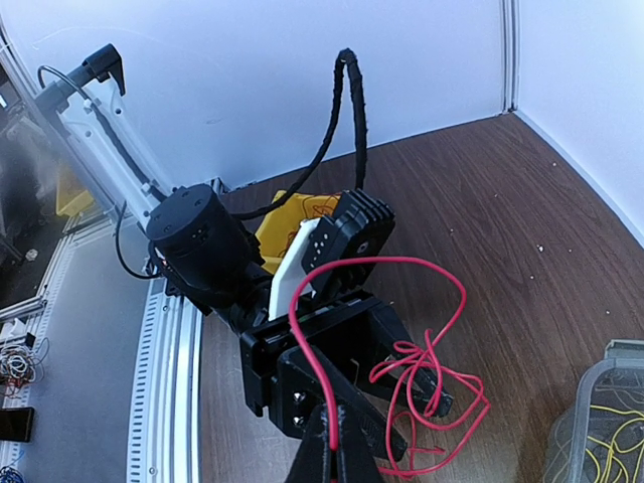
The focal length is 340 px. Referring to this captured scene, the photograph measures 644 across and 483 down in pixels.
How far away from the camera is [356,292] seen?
230mm

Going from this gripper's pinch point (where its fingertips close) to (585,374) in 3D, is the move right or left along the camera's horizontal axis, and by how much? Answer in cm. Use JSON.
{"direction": "right", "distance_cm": 20.7}

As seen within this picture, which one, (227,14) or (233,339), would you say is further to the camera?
(227,14)

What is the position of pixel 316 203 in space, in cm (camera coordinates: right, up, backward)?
(-1.7, 5.8, -55.1)

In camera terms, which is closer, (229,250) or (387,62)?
(229,250)

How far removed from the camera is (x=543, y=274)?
1.333 feet

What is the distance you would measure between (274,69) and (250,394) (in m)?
0.595

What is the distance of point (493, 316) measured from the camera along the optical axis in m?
0.392

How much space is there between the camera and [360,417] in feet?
0.488

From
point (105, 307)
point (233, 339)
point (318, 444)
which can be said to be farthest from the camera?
point (105, 307)

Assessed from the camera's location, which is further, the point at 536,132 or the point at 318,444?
the point at 536,132

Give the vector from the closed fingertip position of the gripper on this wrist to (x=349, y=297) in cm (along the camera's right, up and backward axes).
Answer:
(1.3, 1.6, -13.3)

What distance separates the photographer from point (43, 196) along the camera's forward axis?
1061 millimetres

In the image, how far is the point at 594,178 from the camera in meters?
0.484

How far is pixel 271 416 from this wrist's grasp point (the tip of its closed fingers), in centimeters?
12.0

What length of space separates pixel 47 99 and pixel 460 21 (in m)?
0.709

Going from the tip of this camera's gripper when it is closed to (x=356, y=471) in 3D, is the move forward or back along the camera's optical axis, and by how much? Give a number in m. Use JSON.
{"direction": "back", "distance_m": 0.033}

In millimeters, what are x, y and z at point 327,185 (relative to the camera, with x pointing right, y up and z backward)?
(1, 102, -646)

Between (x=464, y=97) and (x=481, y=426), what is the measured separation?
2.212 ft

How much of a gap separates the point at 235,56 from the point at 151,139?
0.861 feet

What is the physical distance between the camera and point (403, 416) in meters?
0.342

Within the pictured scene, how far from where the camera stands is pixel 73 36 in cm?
45.2

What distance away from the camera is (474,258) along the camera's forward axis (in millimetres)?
456

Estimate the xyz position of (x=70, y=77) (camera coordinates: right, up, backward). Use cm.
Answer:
(-23.4, 14.7, -22.6)

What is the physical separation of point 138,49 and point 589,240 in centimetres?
84.8

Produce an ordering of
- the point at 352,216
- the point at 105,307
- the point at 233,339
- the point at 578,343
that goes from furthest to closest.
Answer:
the point at 105,307, the point at 233,339, the point at 578,343, the point at 352,216

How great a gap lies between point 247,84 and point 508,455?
726mm
